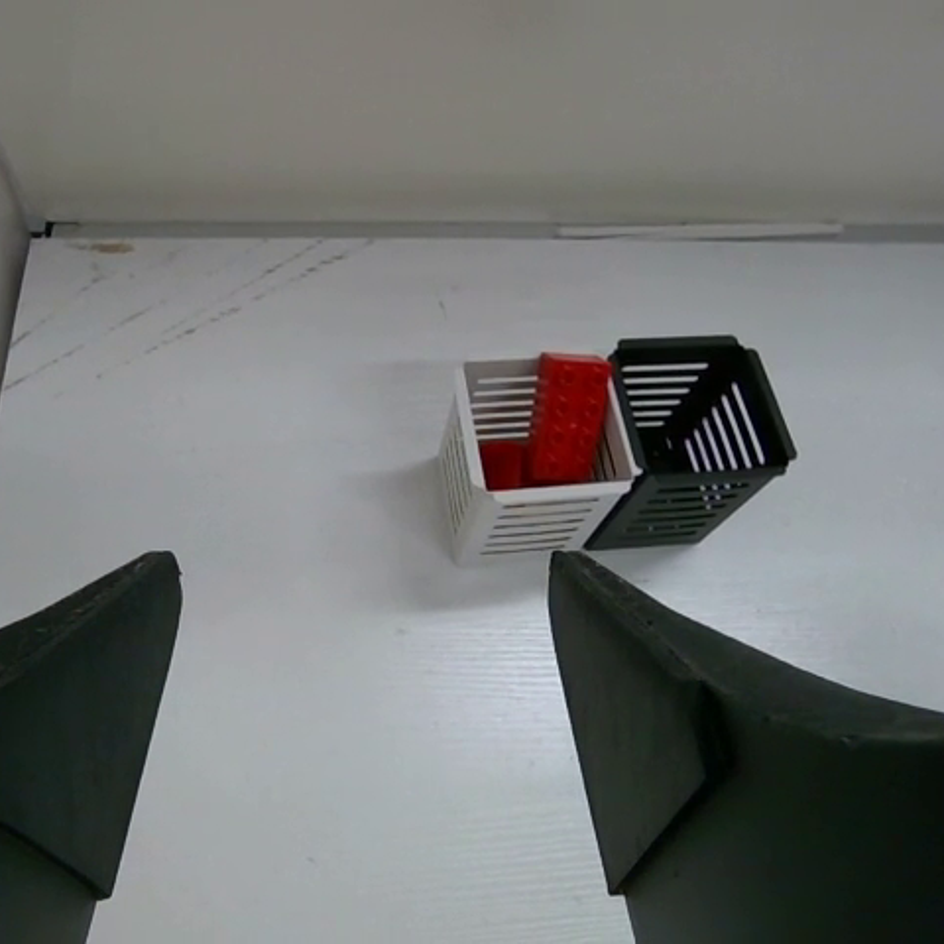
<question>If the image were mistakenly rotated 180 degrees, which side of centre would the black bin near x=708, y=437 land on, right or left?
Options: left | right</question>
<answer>left</answer>
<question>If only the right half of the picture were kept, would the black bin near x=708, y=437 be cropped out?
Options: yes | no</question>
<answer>no</answer>
